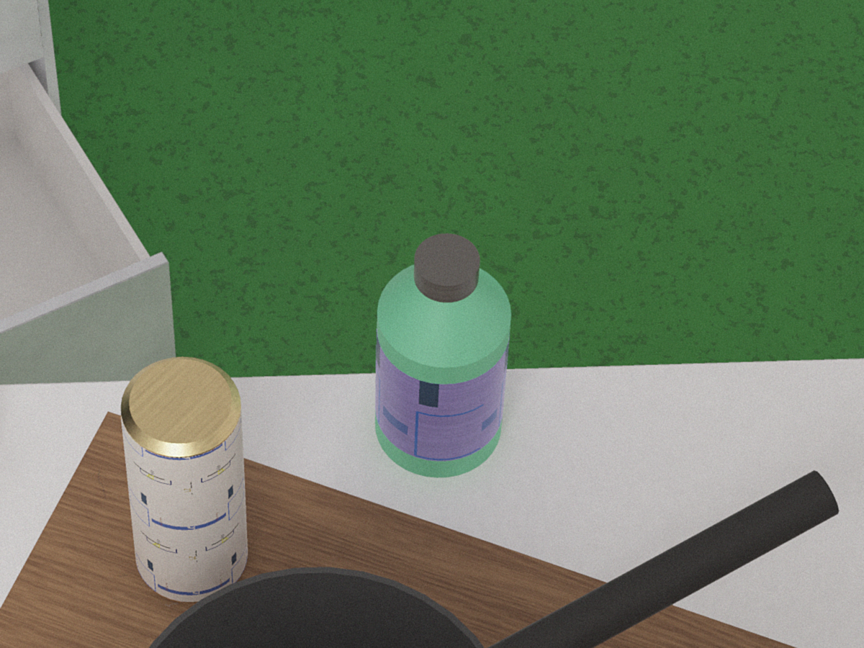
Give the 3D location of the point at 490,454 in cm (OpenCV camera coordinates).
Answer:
(2.9, 6.4, 143.5)

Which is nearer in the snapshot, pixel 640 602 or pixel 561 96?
pixel 640 602

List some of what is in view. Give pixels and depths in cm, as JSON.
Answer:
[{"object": "bottle", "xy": [441, 361], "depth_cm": 135.0}]

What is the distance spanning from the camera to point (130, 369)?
93.30 inches

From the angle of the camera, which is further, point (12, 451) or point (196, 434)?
point (12, 451)

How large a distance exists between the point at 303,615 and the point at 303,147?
4.224 feet

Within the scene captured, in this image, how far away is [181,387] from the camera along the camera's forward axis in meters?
1.291

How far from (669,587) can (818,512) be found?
7.4 centimetres

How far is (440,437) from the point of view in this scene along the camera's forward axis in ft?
4.587

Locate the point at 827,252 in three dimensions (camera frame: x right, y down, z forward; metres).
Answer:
(0.339, -0.061, 2.514)

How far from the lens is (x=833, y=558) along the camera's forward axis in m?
1.407

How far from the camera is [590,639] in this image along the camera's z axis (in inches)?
49.84

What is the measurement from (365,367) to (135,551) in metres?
1.061

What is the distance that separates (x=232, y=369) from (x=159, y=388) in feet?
3.727

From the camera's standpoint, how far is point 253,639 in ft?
4.318

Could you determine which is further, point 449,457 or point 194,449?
point 449,457

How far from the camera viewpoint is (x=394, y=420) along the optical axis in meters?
1.403

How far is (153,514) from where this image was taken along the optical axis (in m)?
1.320
